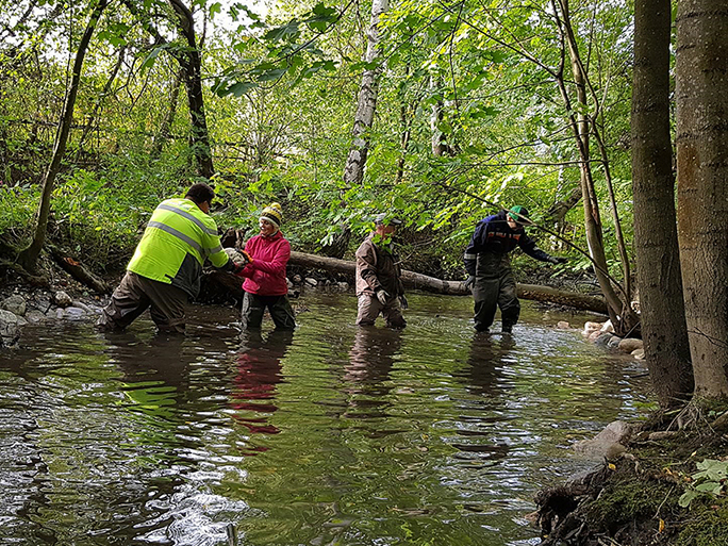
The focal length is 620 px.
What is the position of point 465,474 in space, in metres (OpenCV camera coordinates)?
(0.59, 1.17, 3.63)

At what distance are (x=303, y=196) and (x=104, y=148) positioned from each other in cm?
491

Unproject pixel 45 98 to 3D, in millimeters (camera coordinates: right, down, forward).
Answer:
(-6691, -3661, 12756)

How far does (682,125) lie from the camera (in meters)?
3.10

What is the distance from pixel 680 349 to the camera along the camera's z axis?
3662mm

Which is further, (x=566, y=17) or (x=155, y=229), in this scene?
(x=155, y=229)

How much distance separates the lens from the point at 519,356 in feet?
28.5

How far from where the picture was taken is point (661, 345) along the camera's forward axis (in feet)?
12.1

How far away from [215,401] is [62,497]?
7.04ft

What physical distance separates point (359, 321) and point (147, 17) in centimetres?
589

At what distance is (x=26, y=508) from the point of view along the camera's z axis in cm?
274

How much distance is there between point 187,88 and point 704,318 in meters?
13.5

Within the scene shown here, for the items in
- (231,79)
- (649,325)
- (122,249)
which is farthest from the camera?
(122,249)

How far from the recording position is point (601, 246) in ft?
22.5

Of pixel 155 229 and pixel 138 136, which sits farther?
pixel 138 136

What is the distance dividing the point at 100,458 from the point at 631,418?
409 centimetres

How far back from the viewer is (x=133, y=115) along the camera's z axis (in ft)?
43.8

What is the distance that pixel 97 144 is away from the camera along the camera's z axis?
13.2 metres

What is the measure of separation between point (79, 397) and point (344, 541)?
3062 mm

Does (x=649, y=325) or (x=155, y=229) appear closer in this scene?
(x=649, y=325)

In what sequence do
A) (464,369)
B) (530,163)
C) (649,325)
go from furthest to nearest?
(464,369)
(530,163)
(649,325)

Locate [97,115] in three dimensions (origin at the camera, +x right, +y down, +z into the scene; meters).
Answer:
(-5.47, -3.23, 12.51)

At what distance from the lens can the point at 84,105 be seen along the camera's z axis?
1282 centimetres
